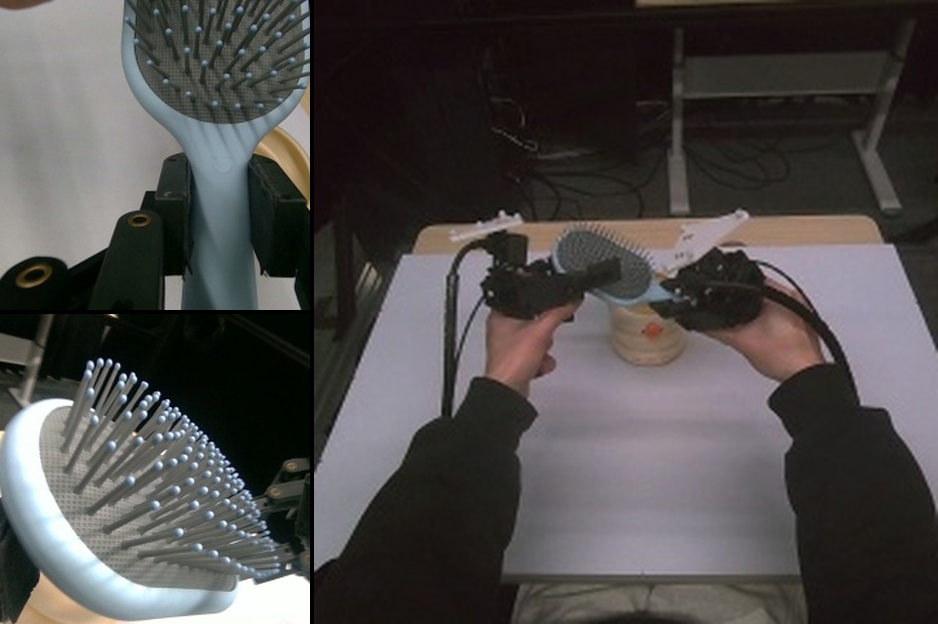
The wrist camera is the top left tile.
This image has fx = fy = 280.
Estimate how far from the lens the hairbrush @ (x=220, y=83) is.
A: 201 mm
B: 92 mm
Answer: B
Looking at this photo, what's the depth of the point at (x=240, y=187)?
A: 47 mm
B: 89 mm
Answer: B
Is the distance from the camera to the point at (x=70, y=216) smaller than the distance from the camera to the point at (x=57, y=71)?
A: No
B: Yes
Answer: B
How far away does the point at (x=6, y=240) sit from the point where this was shot?
A: 233 mm
B: 503 mm
Answer: A
From the camera, how far is the point at (x=34, y=146)?
A: 276 mm
B: 586 mm
Answer: A
What's the distance to the point at (x=120, y=105) from the camera position?
A: 146 mm
B: 68 mm
C: 31 mm
D: 314 mm
Answer: D
Compute the depth of the point at (x=262, y=26) in camera coordinates.
A: 394 mm
B: 43 mm
C: 90 mm
D: 188 mm
Answer: C
